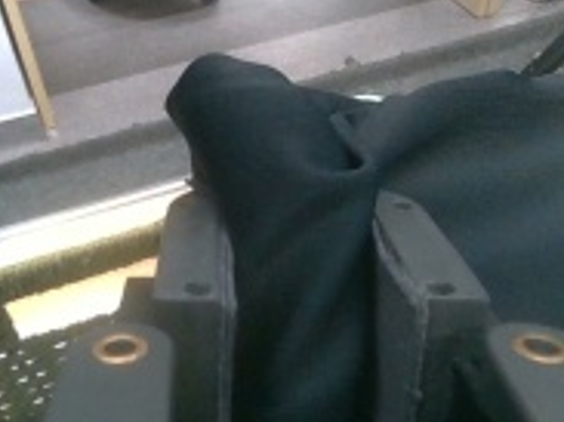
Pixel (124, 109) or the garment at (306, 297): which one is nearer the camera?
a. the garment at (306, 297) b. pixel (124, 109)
a.

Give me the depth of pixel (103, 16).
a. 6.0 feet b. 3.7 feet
a.

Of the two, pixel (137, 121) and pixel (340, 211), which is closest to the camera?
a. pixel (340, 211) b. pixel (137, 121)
a.

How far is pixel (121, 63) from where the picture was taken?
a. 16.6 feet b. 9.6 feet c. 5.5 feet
c.

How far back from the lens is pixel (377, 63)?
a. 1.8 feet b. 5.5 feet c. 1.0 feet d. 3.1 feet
b.

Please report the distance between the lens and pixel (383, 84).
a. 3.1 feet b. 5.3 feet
b.

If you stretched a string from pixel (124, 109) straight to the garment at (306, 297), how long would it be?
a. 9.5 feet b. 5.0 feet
b.

